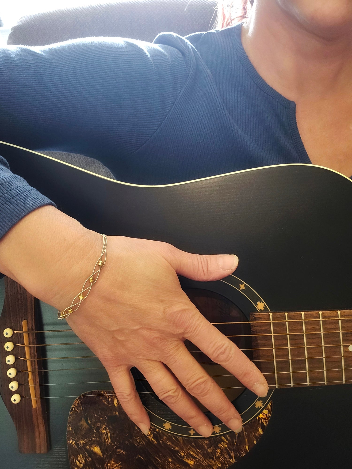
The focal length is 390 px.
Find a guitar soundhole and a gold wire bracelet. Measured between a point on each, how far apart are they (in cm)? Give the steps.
Guitar soundhole: pixel (240, 330), depth ≈ 30.2 cm
Gold wire bracelet: pixel (88, 281), depth ≈ 25.6 cm
Gap in the image plane ≈ 11.6 cm
Depth gap = 30.2 - 25.6 = 4.6 cm
Total distance = √(gap in the image plane² + depth gap²) = √(11.6² + 4.6²) = 12.5 cm
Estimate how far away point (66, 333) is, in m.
0.309
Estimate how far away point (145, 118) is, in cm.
32.0
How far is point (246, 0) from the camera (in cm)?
39.2
